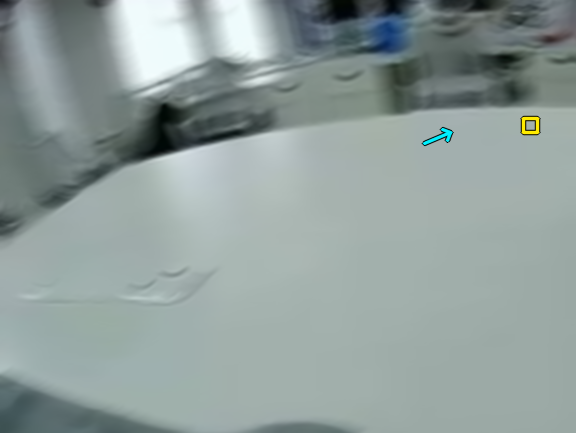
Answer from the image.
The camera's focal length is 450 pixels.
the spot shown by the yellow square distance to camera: 23.0 inches
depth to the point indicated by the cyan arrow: 24.6 inches
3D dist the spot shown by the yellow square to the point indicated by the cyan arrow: 4.8 inches
